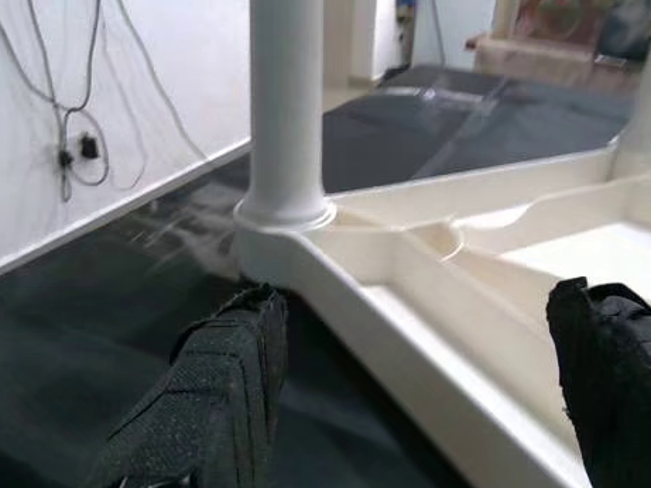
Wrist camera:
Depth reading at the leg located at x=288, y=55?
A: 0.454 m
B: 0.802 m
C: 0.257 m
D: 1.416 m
C: 0.257 m
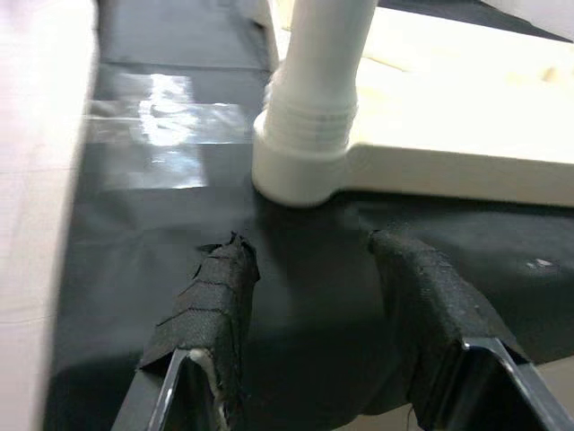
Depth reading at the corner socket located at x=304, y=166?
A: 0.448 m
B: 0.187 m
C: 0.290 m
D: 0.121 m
B: 0.187 m
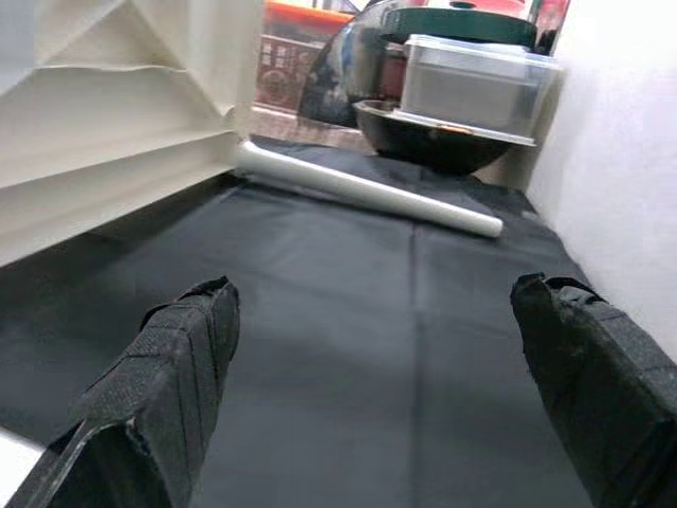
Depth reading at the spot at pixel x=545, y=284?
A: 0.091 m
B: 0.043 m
A: 0.091 m
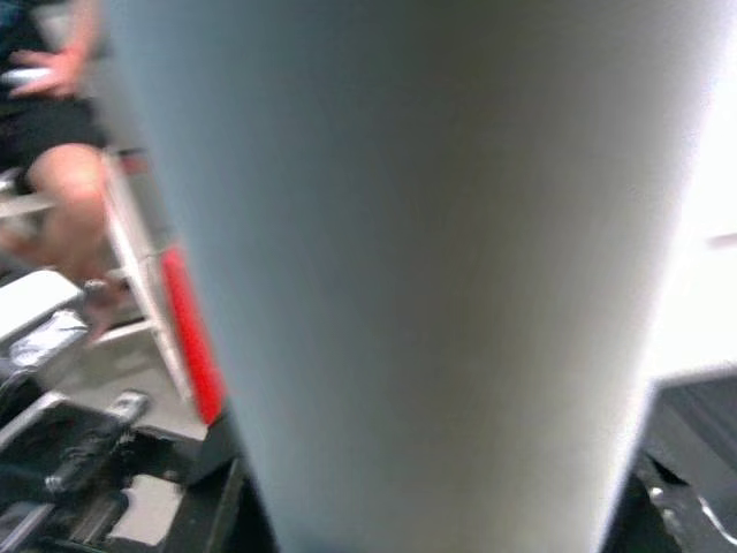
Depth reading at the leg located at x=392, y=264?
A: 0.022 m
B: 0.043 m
B: 0.043 m
